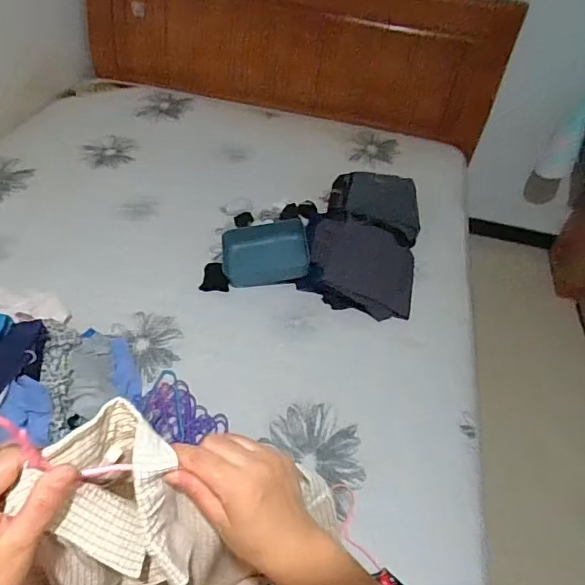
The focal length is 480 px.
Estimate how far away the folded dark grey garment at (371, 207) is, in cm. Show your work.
Endpoints: (331, 186), (420, 223)
Real size: about 32.9 cm
Size in pixels = sqrt((420 - 331)^2 + (223 - 186)^2) = 96 px
Depth = focal length * real size / size in pixels = 480 * 32.9 / 96 = 164.5 cm
